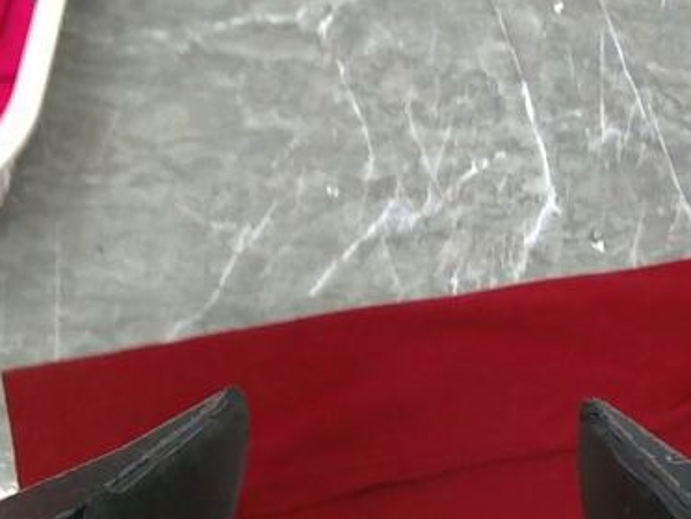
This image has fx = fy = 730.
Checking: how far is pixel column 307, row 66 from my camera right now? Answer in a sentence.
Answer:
It's 18.1 inches away.
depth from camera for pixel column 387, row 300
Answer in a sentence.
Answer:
It's roughly 15.9 inches from the lens.
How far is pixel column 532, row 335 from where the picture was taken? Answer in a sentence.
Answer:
Pixel column 532, row 335 sits about 16.2 inches away.
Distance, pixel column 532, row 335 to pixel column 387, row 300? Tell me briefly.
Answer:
Best guess: 3.4 inches.
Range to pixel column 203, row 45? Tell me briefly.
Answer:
17.5 inches, roughly.
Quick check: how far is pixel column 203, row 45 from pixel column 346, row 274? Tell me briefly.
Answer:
Just about 6.3 inches.
